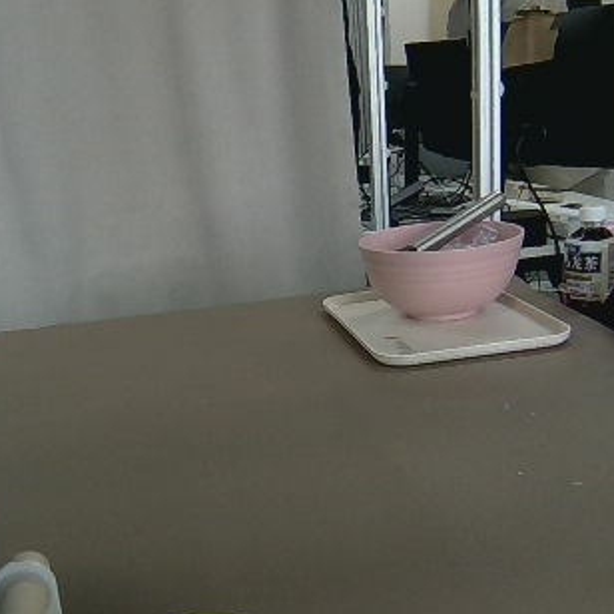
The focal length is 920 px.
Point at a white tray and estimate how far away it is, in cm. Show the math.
Location: (507, 325)
Edge pixels: (345, 328), (568, 331)
Apparent size = sqrt((568 - 345)**2 + (331 - 328)**2) = 223 px
True size ~ 25.6 cm
Depth = focal length * true size / apparent size = 920 * 25.6 / 223 = 105.6 cm
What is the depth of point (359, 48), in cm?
191.5
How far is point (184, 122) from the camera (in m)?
1.835
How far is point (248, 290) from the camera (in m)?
1.934
